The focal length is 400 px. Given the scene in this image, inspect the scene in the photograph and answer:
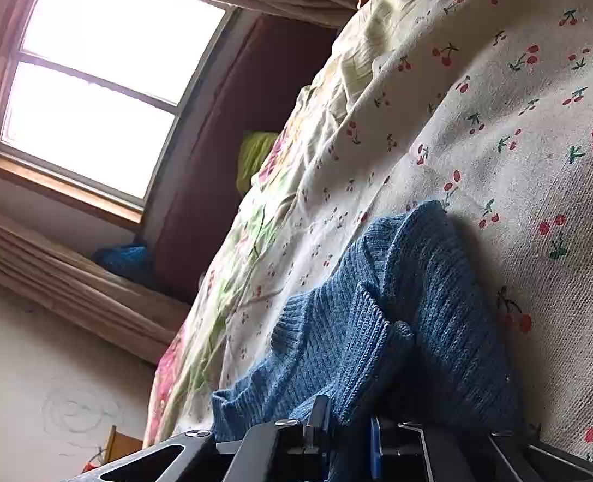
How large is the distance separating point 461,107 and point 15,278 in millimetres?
2797

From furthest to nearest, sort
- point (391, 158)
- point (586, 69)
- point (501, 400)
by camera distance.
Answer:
point (391, 158) > point (586, 69) > point (501, 400)

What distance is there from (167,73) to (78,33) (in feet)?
2.196

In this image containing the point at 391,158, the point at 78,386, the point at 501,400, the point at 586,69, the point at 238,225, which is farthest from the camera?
the point at 78,386

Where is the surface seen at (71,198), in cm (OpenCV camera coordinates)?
(-138.9, -30.7, 224.1)

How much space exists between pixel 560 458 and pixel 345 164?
28.9 centimetres

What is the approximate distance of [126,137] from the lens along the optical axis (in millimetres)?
2289

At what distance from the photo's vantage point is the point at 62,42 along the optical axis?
1.971m

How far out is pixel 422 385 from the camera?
11.3cm

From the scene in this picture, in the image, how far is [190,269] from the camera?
2.321m

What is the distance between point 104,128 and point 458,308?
8.422 ft

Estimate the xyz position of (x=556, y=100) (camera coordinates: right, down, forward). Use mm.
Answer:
(98, -60, 129)

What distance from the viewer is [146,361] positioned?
2.454 m

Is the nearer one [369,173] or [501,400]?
[501,400]

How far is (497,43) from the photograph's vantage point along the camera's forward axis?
0.182 meters

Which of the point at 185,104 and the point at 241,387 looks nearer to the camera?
the point at 241,387

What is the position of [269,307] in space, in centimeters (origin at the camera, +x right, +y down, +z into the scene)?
(-2.8, 6.8, 41.9)

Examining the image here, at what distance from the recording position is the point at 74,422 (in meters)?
1.872

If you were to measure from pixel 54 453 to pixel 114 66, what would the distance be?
7.017 ft

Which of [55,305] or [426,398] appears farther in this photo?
[55,305]

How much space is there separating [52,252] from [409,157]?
2525 millimetres

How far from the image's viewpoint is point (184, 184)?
2.135m

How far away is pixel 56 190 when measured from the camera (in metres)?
2.201
